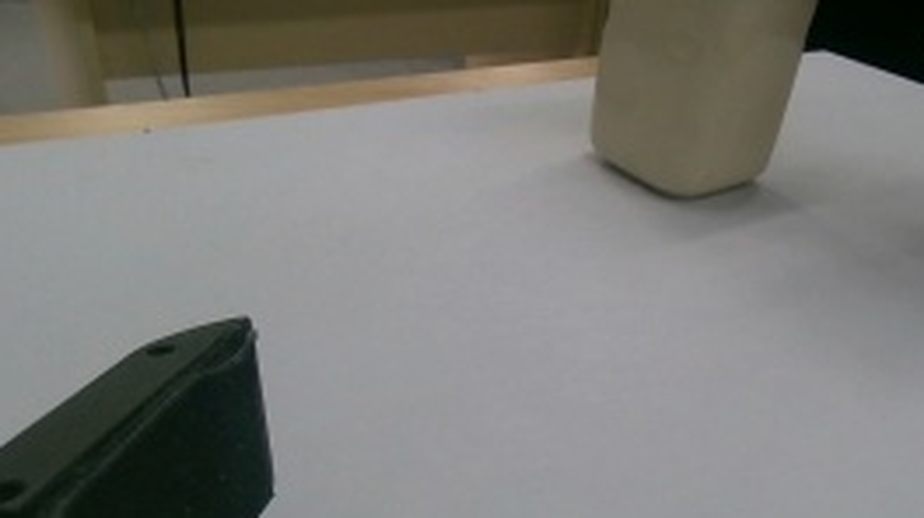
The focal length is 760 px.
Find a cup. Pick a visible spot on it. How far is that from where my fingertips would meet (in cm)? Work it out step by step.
Where the fingertips would meet: pixel (630, 349), depth ≈ 11.2 cm
Cup: pixel (705, 26), depth ≈ 33.7 cm
Forward = object depth - fingertip depth = 33.7 - 11.2 = 22.5 cm
Right of the fingertips ≈ 5.3 cm
Down from the fingertips ≈ -14.0 cm
Straight-line distance = √(forward² + right² + down²) = √(22.5² + 5.3² + (-14.0)²) = 27.0 cm
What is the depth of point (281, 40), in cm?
154.1
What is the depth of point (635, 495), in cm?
21.8
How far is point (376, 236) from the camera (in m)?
0.321
